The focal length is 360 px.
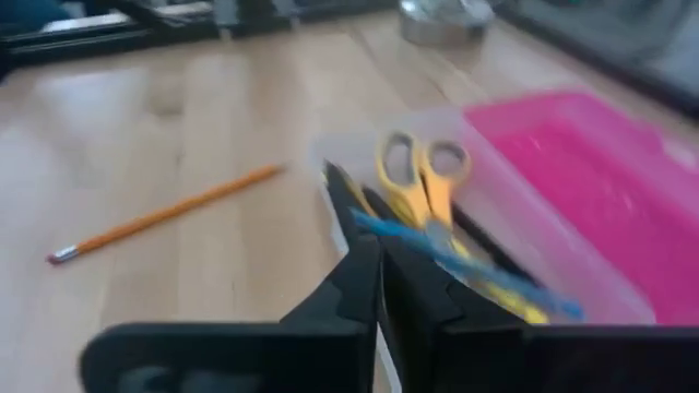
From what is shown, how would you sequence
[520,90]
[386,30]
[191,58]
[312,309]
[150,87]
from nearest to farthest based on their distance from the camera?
[312,309] < [520,90] < [150,87] < [191,58] < [386,30]

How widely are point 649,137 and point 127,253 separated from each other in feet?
1.39

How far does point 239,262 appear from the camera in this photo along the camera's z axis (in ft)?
0.82

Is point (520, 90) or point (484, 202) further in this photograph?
point (520, 90)

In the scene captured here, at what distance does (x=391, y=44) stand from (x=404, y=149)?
268 mm

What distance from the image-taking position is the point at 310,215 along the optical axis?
0.917 feet

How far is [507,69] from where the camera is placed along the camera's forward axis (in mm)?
438

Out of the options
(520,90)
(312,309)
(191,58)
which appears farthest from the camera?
(191,58)

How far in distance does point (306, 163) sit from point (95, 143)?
226mm

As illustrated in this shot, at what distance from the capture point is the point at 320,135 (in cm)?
35.4

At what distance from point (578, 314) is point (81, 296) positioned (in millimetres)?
315

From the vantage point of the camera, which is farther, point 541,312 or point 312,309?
point 541,312

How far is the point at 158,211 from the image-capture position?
289 mm

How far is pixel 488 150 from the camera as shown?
0.27 metres

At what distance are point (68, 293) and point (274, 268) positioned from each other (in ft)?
0.46

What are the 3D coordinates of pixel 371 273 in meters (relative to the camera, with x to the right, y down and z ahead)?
(0.005, 0.017, 0.079)

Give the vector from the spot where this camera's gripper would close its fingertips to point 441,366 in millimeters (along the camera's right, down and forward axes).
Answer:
(6, 11, -48)

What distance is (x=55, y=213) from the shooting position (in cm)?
29.2

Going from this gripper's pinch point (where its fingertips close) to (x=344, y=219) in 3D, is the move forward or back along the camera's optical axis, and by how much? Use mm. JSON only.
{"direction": "forward", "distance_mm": 134}

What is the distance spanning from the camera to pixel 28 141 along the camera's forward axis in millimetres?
369

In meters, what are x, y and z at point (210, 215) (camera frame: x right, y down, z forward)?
(-0.111, 0.016, 0.283)

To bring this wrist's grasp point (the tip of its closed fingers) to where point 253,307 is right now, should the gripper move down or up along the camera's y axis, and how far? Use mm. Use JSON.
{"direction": "down", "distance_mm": 53}

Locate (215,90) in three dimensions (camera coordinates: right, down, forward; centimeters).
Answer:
(-16.3, -12.8, 42.9)

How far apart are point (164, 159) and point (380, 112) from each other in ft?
0.73

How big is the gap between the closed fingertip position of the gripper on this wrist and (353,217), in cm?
13.4

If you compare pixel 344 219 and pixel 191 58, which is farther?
pixel 191 58

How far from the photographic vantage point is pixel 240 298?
22.9 cm
